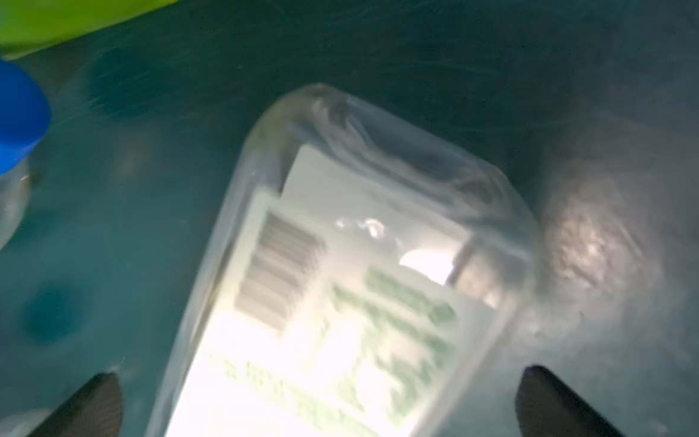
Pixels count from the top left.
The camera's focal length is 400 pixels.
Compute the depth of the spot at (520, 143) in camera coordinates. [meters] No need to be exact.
Depth: 0.11 meters.

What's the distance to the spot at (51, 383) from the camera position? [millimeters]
It's roughly 189 millimeters from the lens.

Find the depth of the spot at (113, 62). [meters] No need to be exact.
I'd say 0.12 meters.

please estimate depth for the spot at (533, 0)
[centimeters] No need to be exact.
Close to 10 centimeters.

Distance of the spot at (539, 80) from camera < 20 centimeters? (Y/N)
Y

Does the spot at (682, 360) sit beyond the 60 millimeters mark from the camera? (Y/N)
Y

